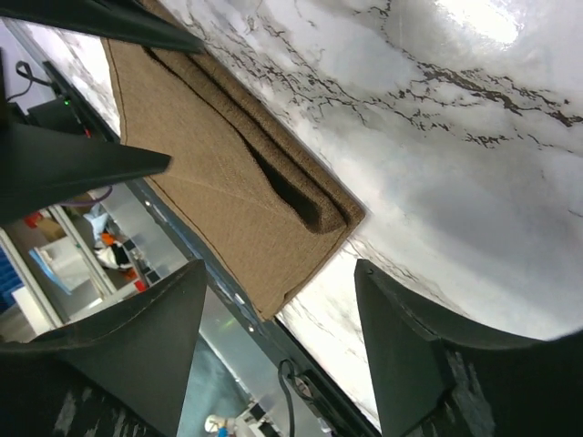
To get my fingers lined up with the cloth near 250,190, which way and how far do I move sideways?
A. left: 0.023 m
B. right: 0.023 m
A. left: 0.023 m
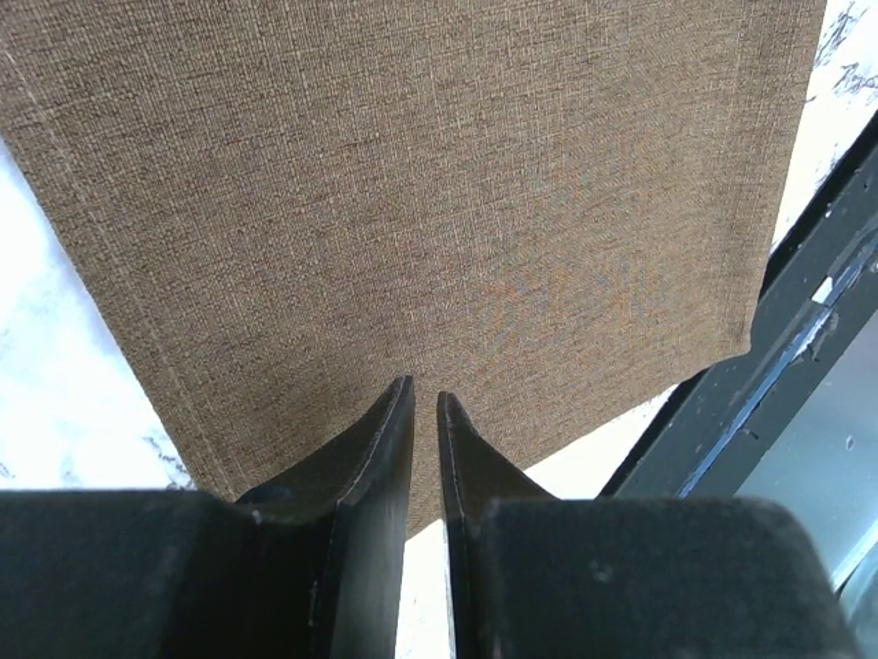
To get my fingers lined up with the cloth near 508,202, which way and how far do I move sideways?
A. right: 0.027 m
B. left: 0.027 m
A. right: 0.027 m
